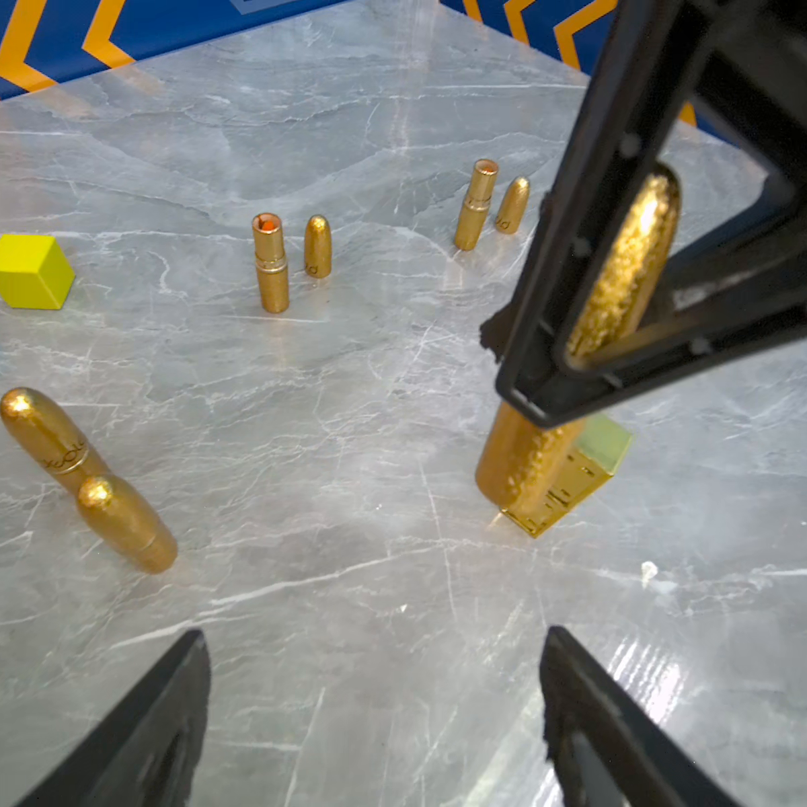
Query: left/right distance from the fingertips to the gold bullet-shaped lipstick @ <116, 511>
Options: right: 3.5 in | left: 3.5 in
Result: left: 3.5 in
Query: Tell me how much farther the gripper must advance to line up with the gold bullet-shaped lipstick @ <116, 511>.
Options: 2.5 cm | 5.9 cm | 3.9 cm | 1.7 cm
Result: 5.9 cm
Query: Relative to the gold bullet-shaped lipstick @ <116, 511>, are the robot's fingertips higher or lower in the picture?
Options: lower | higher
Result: lower
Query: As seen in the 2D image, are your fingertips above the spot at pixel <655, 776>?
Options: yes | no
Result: yes
